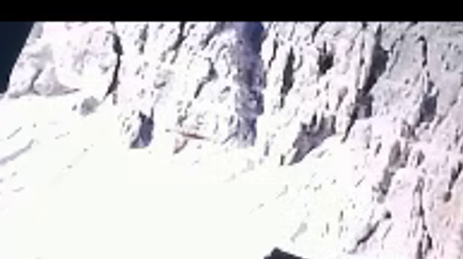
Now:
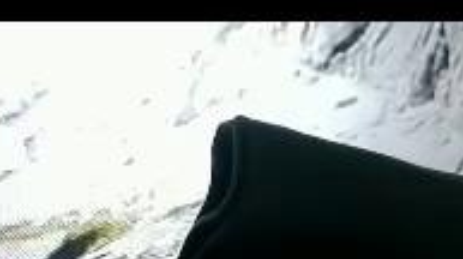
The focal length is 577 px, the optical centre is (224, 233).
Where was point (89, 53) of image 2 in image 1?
[196, 250]
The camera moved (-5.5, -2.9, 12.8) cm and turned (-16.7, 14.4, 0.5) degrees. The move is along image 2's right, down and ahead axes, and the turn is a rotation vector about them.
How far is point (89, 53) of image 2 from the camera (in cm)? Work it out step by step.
In image 1: (196, 250)
Lens distortion: small
Without the rotation = (196, 250) rotated by (16.7, -14.4, -0.5) degrees = (40, 75)
Shift in x = 40 - 89 = -49 px
Pixels from centre = 40 - 224 = -184 px
Depth = (focal length × move right - pixels from centre × move ahead) / shift = (577 × (-5.5) - (-184) × 12.8) / (-49) = (-3173.5 - (-2355.2)) / (-49) = -818.3 / (-49) = 16.7 cm
